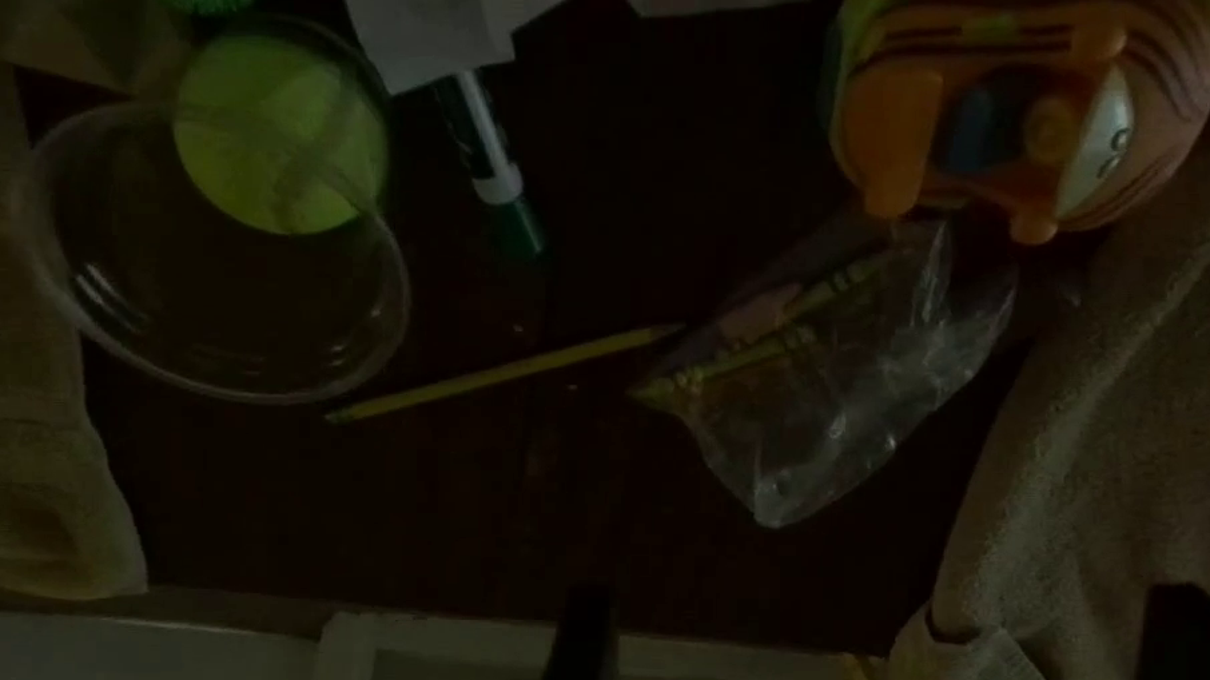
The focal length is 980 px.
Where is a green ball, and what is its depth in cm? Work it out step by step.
Position in the image: (287, 124)
Opposite edges: (245, 224), (314, 51)
Size in pixels = sqrt((314 - 245)^2 + (224 - 51)^2) = 186 px
Actual size ≈ 5.5 cm
Depth = focal length * actual size / size in pixels = 980 * 5.5 / 186 = 29.0 cm
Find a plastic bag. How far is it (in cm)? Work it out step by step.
Position in the image: (804, 382)
Opposite edges: (713, 470), (950, 238)
Size in pixels = sqrt((950 - 713)^2 + (470 - 238)^2) = 332 px
Actual size ≈ 13.6 cm
Depth = focal length * actual size / size in pixels = 980 * 13.6 / 332 = 40.1 cm
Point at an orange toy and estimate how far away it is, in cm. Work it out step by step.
Position in the image: (1023, 104)
Opposite edges: (830, 122), (1203, 122)
Size in pixels = 1203 - 830 = 373 px
Actual size ≈ 11.3 cm
Depth = focal length * actual size / size in pixels = 980 * 11.3 / 373 = 29.7 cm
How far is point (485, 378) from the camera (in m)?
0.429
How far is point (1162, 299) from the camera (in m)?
0.386
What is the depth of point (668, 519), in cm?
51.2
